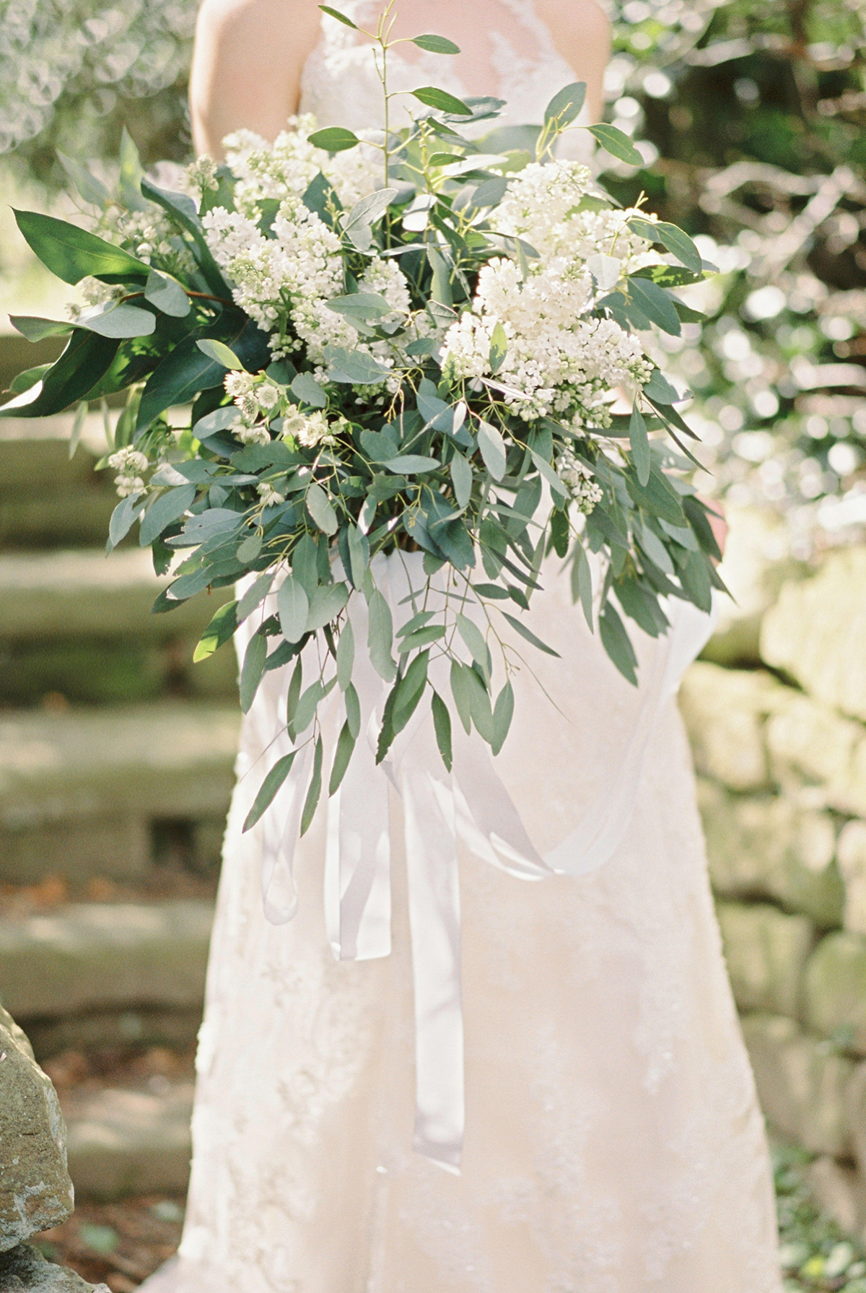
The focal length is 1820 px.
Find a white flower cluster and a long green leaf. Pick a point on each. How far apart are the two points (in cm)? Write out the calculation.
White flower cluster: pixel (297, 279), depth ≈ 162.0 cm
Long green leaf: pixel (78, 251), depth ≈ 162.8 cm
Difference in the image plane ≈ 19.9 cm
Depth difference = 162.8 - 162.0 = 0.8 cm
Straight-line distance = √(difference in the image plane² + depth difference²) = √(19.9² + 0.8²) = 19.9 cm
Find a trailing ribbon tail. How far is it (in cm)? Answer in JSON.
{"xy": [434, 961], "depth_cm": 189.1}
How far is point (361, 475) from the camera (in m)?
1.667
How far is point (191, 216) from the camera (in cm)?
168.0
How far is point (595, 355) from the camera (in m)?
1.604
